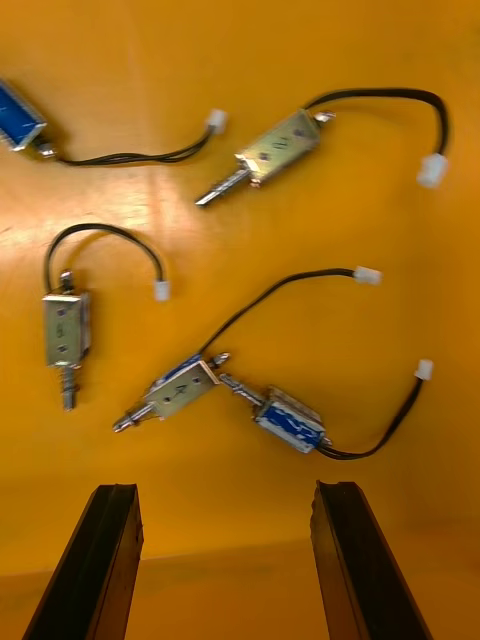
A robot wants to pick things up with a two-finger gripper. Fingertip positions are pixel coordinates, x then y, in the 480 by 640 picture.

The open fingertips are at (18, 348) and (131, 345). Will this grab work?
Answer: Yes

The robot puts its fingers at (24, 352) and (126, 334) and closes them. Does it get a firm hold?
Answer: Yes

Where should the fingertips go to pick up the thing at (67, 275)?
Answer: [[31, 335], [116, 342]]

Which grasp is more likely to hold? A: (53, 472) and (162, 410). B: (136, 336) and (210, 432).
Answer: B

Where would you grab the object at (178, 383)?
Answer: [[164, 341], [216, 405]]

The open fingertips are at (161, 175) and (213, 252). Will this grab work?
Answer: No

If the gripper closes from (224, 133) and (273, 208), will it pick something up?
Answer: Yes

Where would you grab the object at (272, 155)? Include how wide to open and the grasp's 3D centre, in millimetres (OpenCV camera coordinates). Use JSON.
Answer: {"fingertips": [[228, 127], [278, 207]], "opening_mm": 37, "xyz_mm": [9, -57, 157]}

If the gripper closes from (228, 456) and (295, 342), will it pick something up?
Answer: Yes

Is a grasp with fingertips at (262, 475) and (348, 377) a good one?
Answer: Yes

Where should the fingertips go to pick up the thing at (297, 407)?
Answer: [[271, 453], [321, 387]]

